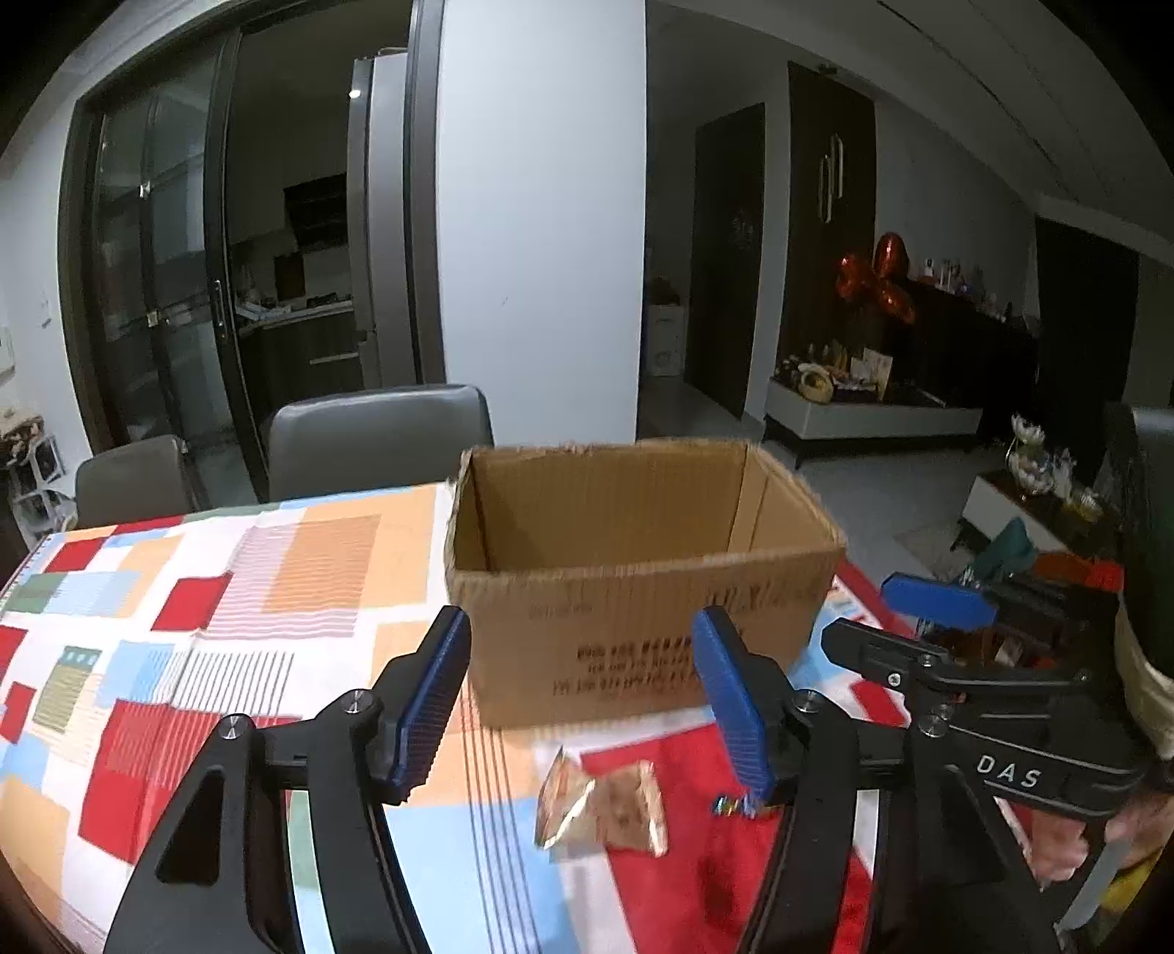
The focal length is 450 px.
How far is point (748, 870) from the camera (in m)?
0.196
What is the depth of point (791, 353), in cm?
229.0
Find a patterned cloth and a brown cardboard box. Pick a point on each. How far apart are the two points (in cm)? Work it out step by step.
Patterned cloth: pixel (303, 597), depth ~ 39.9 cm
Brown cardboard box: pixel (580, 558), depth ~ 39.7 cm
Offset across the image ~ 29.4 cm
Depth offset = 39.9 - 39.7 = 0.2 cm
Straight-line distance = sqrt(offset across the image**2 + depth offset**2) = sqrt(29.4**2 + 0.2**2) = 29.4 cm
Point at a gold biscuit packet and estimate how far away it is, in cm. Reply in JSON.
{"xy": [617, 809], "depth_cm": 21.7}
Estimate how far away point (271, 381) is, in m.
2.771
